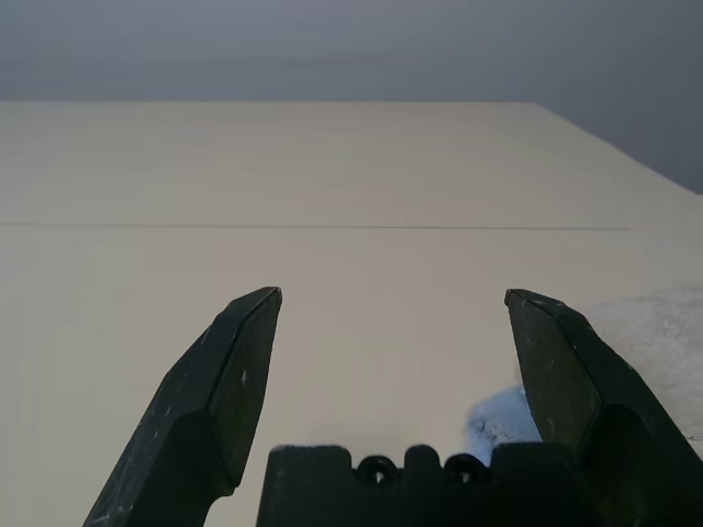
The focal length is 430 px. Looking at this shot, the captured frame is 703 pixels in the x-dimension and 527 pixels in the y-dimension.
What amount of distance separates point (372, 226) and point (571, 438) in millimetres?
320

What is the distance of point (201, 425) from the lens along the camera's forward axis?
0.245 ft

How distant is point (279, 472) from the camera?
63 millimetres

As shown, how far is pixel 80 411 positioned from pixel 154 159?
17.60 inches

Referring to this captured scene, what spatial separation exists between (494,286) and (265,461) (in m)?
0.198

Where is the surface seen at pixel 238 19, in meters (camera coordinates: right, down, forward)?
(-0.196, -0.449, 0.789)

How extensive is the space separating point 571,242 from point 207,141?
532mm

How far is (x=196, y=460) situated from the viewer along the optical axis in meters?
0.075

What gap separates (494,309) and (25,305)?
12.32 inches

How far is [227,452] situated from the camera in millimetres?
83

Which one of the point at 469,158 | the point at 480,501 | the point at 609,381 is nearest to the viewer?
the point at 480,501

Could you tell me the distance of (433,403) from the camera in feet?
0.702

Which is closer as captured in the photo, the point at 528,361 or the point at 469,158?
the point at 528,361

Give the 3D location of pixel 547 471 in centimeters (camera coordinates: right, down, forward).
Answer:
(2.9, 2.9, 6.1)

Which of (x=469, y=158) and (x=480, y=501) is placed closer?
(x=480, y=501)

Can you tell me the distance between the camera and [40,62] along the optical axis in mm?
823

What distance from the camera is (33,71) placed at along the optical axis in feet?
2.734

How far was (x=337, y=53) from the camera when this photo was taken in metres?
0.823

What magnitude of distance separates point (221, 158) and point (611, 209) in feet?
1.529

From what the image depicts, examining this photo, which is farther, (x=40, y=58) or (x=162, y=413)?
(x=40, y=58)

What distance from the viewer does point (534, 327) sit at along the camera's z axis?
4.14 inches

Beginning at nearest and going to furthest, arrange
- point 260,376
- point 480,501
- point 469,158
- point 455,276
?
point 480,501 < point 260,376 < point 455,276 < point 469,158

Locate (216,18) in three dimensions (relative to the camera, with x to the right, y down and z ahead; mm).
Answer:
(-236, -450, 787)
